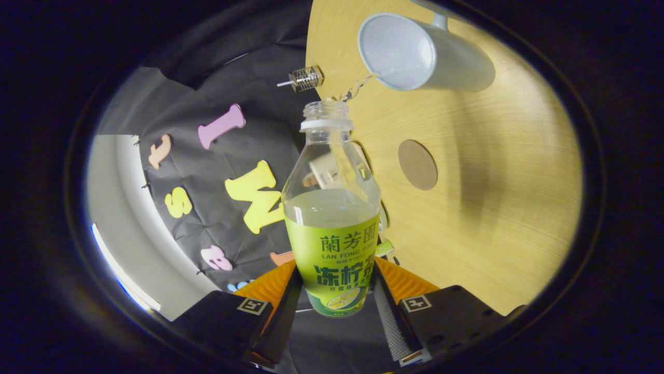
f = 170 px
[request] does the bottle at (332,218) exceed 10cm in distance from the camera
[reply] no
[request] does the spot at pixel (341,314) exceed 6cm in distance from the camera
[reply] yes
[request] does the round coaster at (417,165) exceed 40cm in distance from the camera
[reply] no
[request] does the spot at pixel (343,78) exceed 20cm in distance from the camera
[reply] yes
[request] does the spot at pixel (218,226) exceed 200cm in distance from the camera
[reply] no
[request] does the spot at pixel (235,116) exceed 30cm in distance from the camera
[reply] yes
